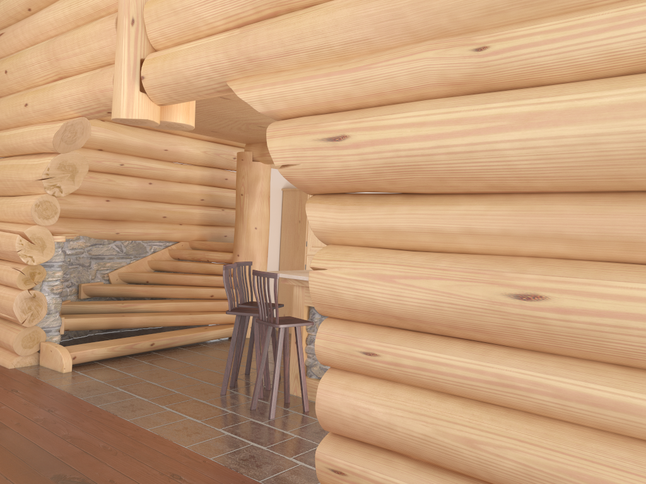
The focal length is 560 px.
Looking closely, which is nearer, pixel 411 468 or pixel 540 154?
pixel 540 154

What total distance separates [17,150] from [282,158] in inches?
176

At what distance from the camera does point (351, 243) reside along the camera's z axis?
3.46 meters

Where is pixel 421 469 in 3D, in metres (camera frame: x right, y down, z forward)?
(0.53, 1.23, 3.02)

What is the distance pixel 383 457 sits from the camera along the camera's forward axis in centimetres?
318

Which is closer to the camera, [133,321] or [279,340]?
[279,340]

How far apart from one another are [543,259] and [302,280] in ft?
10.7

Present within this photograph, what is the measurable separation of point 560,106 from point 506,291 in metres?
0.87

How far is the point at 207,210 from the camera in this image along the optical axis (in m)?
9.74

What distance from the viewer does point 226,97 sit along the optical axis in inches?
227

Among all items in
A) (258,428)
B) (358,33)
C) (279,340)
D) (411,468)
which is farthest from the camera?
(279,340)

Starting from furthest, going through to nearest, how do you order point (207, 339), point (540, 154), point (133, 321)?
point (207, 339)
point (133, 321)
point (540, 154)

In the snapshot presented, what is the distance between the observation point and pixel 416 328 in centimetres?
309

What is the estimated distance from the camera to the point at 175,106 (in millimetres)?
5085

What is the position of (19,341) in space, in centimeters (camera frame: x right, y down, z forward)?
(-342, 113, 632)

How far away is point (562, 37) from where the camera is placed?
2558 millimetres

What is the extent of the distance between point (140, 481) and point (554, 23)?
3.63 metres

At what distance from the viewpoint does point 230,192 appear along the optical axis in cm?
1011

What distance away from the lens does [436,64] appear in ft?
9.74

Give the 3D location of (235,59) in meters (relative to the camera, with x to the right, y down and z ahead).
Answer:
(-0.62, -1.30, 3.98)

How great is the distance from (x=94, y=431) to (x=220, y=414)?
1068 millimetres

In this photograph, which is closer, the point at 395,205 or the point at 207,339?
the point at 395,205

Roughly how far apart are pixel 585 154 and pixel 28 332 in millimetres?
6158
